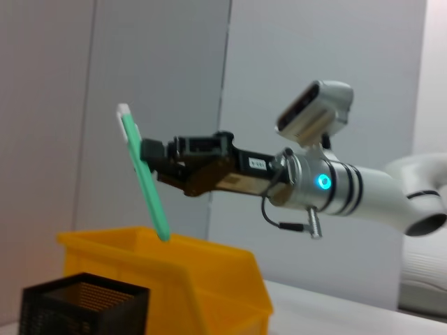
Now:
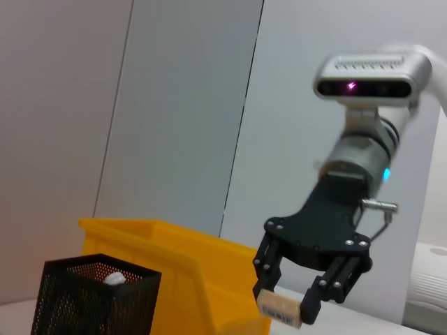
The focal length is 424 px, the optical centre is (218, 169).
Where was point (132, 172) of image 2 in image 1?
[111, 179]
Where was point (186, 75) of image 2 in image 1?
[159, 73]
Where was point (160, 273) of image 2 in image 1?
[149, 290]
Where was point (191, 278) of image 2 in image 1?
[181, 289]
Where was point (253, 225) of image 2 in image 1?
[239, 221]
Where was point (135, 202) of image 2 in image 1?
[116, 209]
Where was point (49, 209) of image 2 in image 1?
[26, 225]
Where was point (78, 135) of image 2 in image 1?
[50, 146]
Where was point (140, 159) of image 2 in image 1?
[118, 164]
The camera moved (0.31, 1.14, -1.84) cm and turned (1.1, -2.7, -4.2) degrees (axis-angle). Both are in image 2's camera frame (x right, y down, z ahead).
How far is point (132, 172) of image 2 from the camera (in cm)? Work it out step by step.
Same point in image 1: (111, 179)
Lens distortion: small
Without the rotation = (111, 179) rotated by (-1.1, 2.7, 4.2) degrees = (131, 180)
Shift in y = 180 − 172 = 8 px, too small to triangulate
Depth by eye ≈ 69.2 cm
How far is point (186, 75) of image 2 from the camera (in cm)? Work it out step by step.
Same point in image 1: (159, 73)
Lens distortion: small
Without the rotation = (159, 73) rotated by (-1.1, 2.7, 4.2) degrees = (186, 79)
Shift in y = 79 − 75 = 4 px, too small to triangulate
Depth by eye ≈ 78.0 cm
